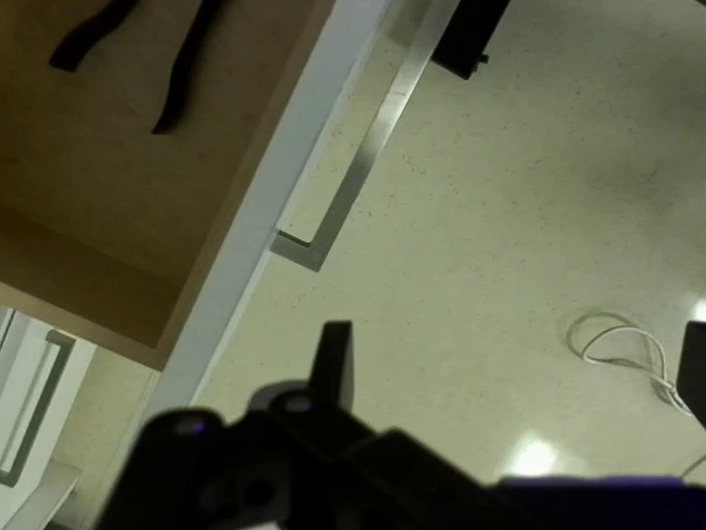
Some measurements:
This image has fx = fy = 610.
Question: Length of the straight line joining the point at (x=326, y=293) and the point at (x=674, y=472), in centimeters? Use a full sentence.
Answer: The point at (x=326, y=293) and the point at (x=674, y=472) are 81.1 cm apart.

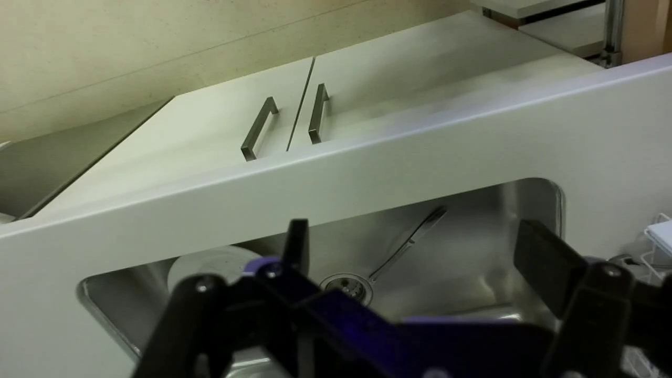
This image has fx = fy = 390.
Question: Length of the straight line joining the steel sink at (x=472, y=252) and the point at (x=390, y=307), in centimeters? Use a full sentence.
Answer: The steel sink at (x=472, y=252) and the point at (x=390, y=307) are 21.5 cm apart.

